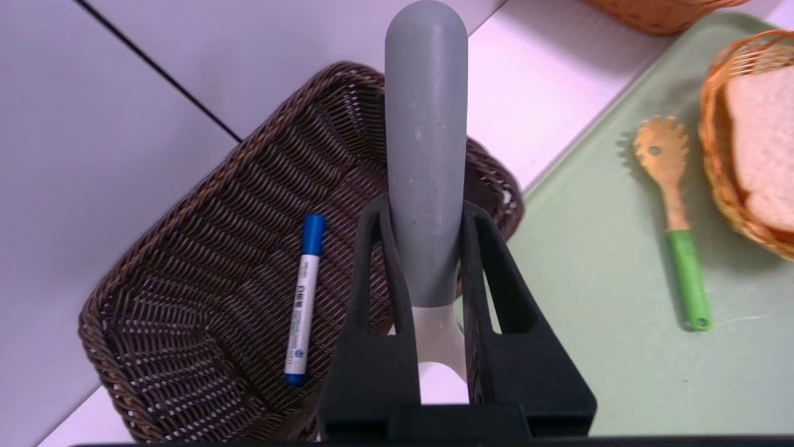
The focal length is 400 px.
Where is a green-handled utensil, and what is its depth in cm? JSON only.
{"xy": [660, 141], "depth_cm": 34.1}
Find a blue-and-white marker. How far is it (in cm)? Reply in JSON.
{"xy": [315, 221], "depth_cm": 37.0}
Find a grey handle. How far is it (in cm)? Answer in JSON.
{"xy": [425, 35], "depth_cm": 13.1}
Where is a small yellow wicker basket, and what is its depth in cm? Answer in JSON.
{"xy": [762, 53], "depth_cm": 31.3}
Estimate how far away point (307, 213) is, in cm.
39.2
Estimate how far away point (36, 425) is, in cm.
37.4
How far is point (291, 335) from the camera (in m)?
0.343
